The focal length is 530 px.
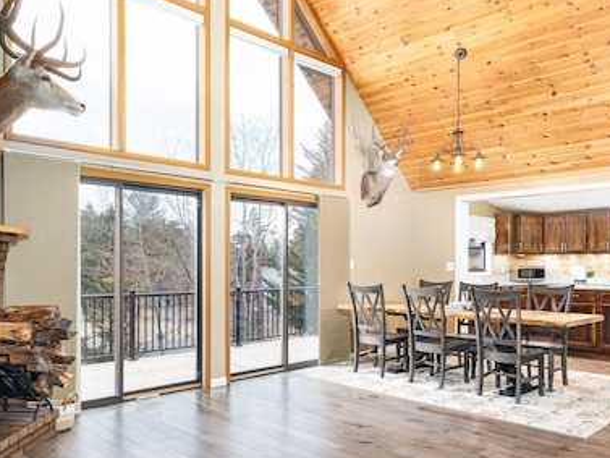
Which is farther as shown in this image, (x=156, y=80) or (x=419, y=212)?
(x=419, y=212)

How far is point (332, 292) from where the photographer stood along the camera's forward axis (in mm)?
6483

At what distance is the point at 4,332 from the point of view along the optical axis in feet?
11.4

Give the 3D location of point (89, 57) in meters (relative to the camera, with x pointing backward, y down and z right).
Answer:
(-4.75, -1.49, -1.89)

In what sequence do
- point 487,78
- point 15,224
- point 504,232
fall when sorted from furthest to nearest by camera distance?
point 504,232
point 487,78
point 15,224

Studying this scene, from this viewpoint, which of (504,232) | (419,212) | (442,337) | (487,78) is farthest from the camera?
(504,232)

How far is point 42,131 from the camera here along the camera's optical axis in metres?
4.38

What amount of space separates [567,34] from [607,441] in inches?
149

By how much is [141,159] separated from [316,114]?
2.71 metres

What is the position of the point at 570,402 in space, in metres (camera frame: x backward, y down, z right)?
(-4.60, 1.52, 2.32)

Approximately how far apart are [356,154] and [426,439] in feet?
14.1

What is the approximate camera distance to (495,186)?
7.23 m

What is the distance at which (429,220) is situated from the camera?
25.7 ft

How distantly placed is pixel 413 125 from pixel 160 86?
341 cm

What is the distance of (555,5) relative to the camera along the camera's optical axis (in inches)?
204

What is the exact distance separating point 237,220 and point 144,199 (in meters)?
1.13

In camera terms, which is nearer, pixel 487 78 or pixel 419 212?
pixel 487 78

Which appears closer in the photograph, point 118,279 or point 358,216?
point 118,279

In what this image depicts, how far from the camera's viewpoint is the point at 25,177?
161 inches

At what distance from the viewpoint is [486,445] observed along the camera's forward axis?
11.4ft

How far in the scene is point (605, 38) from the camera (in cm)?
520

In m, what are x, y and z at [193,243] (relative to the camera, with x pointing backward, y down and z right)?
(-5.29, 0.15, -1.12)

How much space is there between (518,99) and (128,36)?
164 inches
